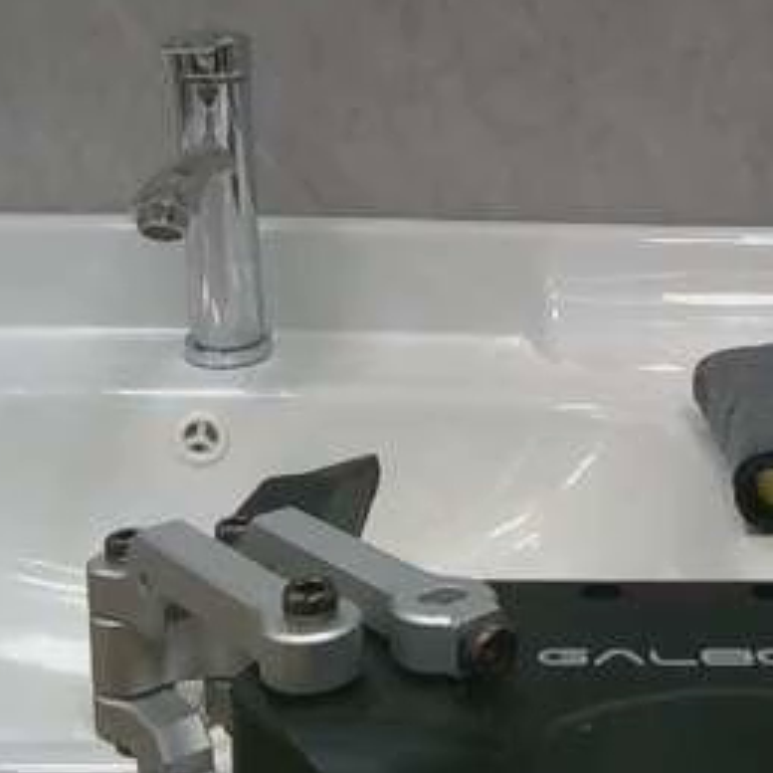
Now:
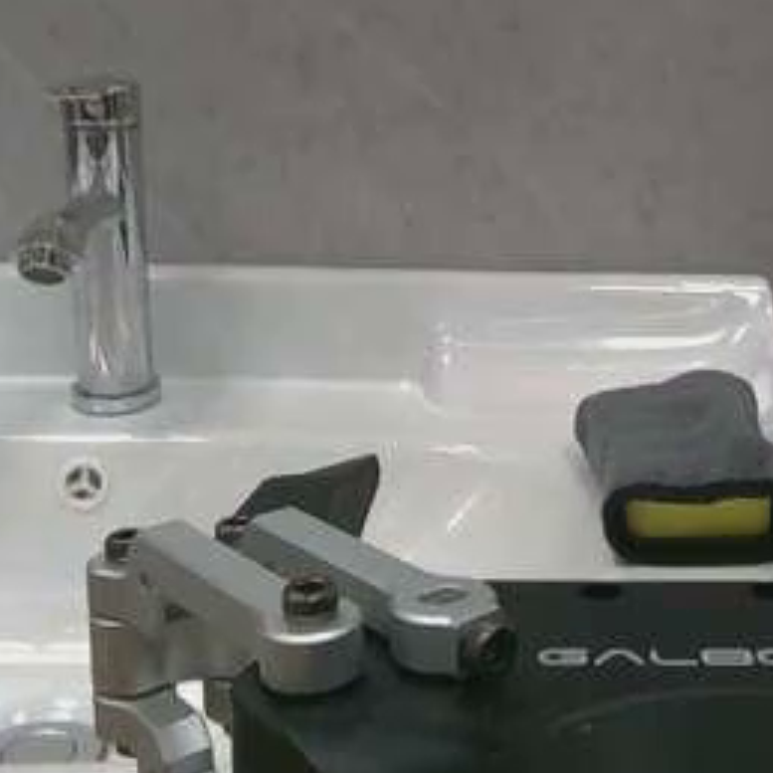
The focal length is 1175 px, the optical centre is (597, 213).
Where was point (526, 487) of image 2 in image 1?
[645, 449]
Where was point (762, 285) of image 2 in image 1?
out of view
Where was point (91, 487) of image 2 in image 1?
[208, 442]
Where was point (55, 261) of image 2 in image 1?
[172, 218]
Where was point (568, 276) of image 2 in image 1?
[678, 229]
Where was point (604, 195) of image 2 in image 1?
[715, 147]
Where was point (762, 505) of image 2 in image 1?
out of view
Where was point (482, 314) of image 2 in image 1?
[591, 269]
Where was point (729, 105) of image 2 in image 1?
out of view
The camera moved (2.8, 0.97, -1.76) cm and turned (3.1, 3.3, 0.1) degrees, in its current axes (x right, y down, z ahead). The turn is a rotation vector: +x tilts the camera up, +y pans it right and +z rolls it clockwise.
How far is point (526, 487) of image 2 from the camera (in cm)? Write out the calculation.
Same point in image 1: (645, 449)
Lens distortion: small
Without the rotation = (645, 449) rotated by (-3.1, -3.3, -0.1) degrees = (578, 516)
Parallax in x = 578 − 526 = 52 px
Pixels from centre = 578 − 597 = -19 px
Depth = (focal length × move right − pixels from centre × move ahead) ÷ parallax = (1175 × 2.8 − (-19) × (-1.76)) ÷ 52 = (3290 − 33.44) ÷ 52 = 3256.56 ÷ 52 = 62.6 cm
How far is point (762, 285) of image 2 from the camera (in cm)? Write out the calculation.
Same point in image 1: out of view, so can't triangulate
Estimated depth ≈ 76.9 cm
